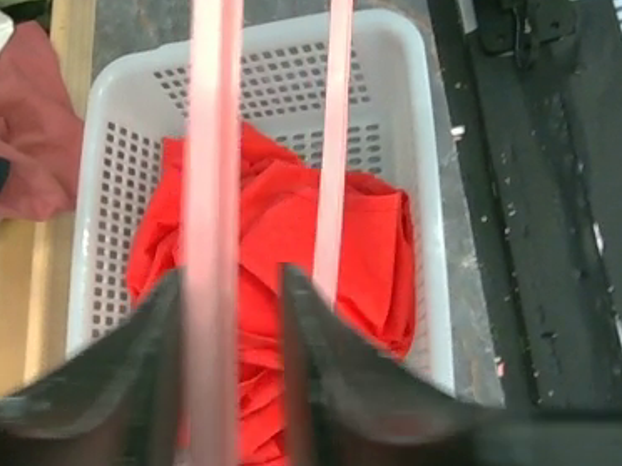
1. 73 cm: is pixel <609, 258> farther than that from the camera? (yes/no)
no
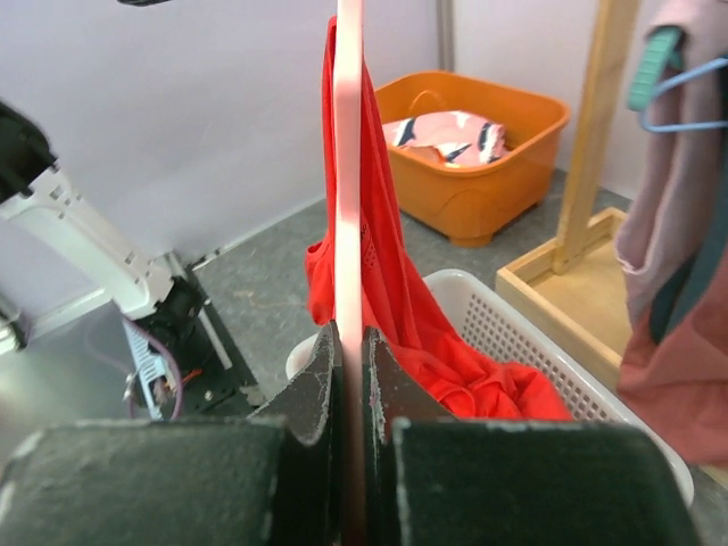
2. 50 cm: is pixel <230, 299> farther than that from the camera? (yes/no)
yes
